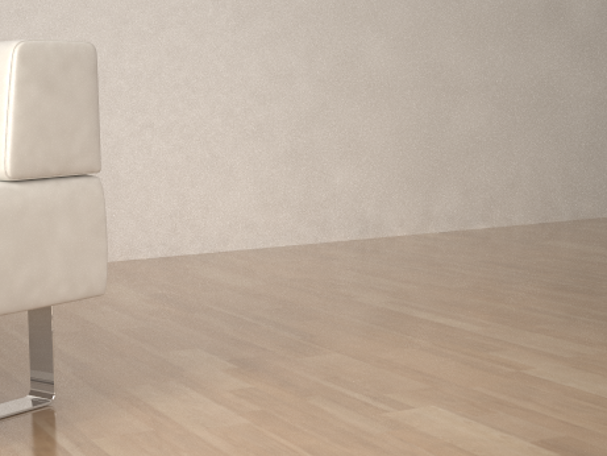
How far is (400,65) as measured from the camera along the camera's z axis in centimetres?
405

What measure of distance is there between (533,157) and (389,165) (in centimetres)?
63

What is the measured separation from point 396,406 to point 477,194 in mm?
2505

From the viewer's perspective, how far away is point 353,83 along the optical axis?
13.0 ft

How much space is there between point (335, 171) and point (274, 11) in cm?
59

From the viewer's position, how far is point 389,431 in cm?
169

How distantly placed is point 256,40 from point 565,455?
245 cm

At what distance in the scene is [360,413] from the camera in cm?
179

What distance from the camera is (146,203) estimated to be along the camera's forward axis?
144 inches

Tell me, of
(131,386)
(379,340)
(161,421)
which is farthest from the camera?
(379,340)

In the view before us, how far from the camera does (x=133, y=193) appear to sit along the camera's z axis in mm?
3627

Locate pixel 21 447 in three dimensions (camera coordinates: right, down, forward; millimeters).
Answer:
(-398, 308, 1635)

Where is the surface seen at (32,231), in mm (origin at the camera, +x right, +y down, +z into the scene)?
(-388, 5, 1633)

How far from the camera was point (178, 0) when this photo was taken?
3.64 meters

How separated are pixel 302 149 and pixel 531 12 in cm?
108

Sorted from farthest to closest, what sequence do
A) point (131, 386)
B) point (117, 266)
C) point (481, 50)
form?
point (481, 50), point (117, 266), point (131, 386)

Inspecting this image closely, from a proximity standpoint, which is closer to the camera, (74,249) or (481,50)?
(74,249)

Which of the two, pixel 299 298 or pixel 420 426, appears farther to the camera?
pixel 299 298

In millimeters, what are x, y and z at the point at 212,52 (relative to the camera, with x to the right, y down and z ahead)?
(-296, -573, 3714)

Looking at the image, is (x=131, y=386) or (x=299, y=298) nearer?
(x=131, y=386)

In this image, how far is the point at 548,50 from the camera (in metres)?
4.36

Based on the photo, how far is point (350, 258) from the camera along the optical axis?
353cm

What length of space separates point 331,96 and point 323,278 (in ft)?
3.21
